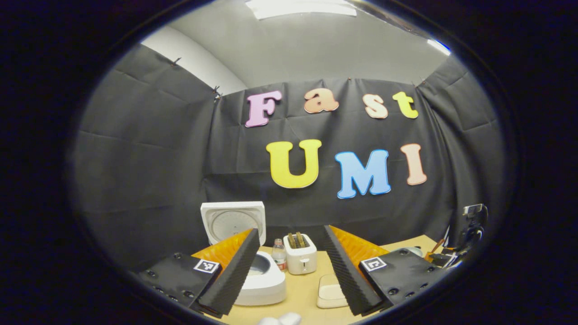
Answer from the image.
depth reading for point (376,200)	782mm.
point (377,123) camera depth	836mm.
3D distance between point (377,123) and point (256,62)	2324mm.
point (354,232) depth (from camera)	790mm.
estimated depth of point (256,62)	1898mm.
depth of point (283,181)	930mm.
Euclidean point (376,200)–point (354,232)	286mm.
